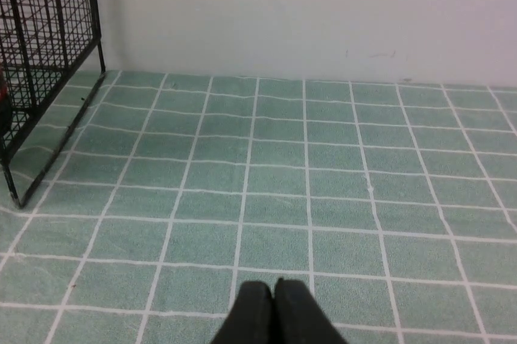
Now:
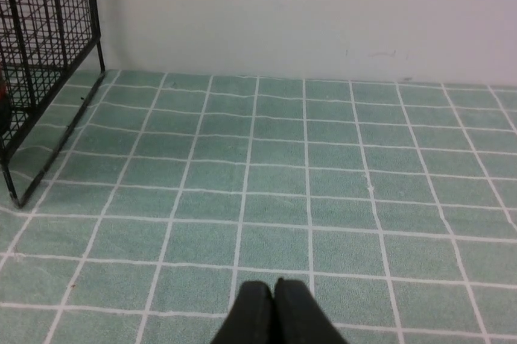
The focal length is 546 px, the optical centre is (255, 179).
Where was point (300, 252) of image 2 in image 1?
[300, 252]
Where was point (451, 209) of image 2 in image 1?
[451, 210]
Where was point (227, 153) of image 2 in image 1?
[227, 154]
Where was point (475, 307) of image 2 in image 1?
[474, 307]
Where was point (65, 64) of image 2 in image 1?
[66, 64]
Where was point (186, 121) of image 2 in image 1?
[186, 121]
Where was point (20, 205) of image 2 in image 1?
[21, 205]
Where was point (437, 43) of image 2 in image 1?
[437, 44]
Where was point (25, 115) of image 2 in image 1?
[26, 116]
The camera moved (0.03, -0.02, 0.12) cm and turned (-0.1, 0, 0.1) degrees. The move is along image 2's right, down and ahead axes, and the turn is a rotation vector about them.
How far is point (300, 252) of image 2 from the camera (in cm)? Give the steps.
In image 1: (300, 252)
Lens distortion: small
Without the rotation = (300, 252) rotated by (0.1, 0, -0.1) degrees = (300, 251)
Disparity in y = 251 - 252 = -1 px, too small to triangulate
Depth by eye ≈ 35.0 cm
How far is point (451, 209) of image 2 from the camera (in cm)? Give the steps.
In image 1: (451, 210)
Lens distortion: small
Without the rotation = (451, 210) rotated by (0.1, 0, -0.1) degrees = (451, 209)
Disparity in x = 451 - 451 = 0 px, too small to triangulate
Depth by eye ≈ 39.0 cm
